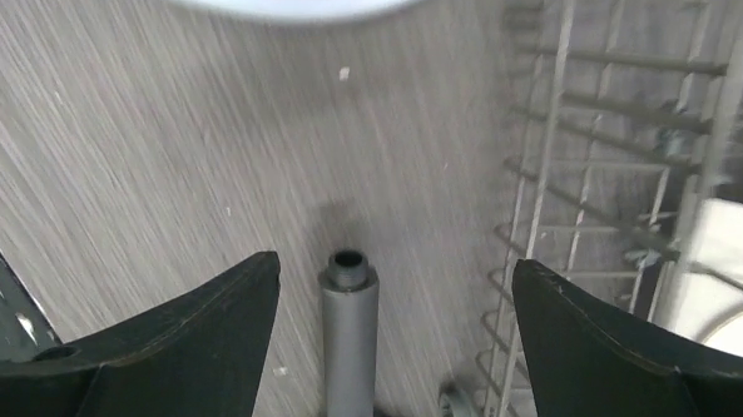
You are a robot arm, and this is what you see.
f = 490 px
Q: How far off are the gripper fingertips from the white shower hose?
A: ~0.134 metres.
